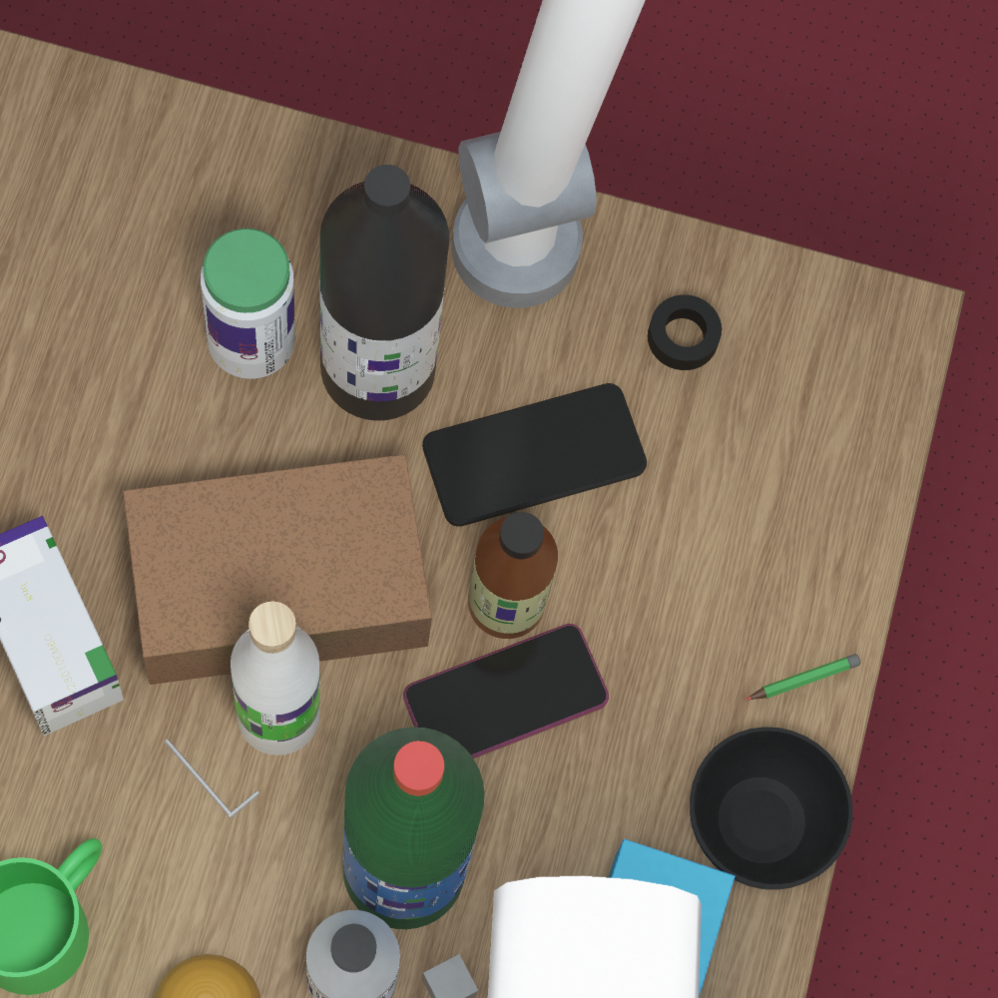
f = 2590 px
- what is distance between the bowl at (770, 807) and the block at (450, 980)
- I'd say 27cm.
- what is distance between the jar at (249, 303) and the pencil at (806, 677)
- I'd say 49cm.
- what is distance between point (402, 502) and point (207, 47)
- I'd say 140cm.
- what is distance between point (763, 30) and point (839, 830)
- I'd say 156cm.
- what is distance between point (310, 702) and point (39, 674)
- I'd say 19cm.
- how far away is the pencil at (806, 677) from the camera in this shot
- Roughly 190cm.
- How far is point (839, 830) from me, looking through this camera?
- That's 184cm.
- Report the depth value at point (310, 702).
- I'd estimate 178cm.
